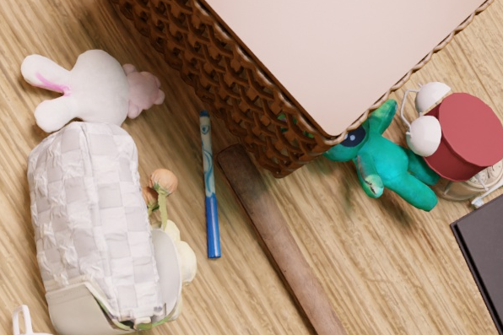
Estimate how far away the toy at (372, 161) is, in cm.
78.4
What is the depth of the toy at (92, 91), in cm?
68.4
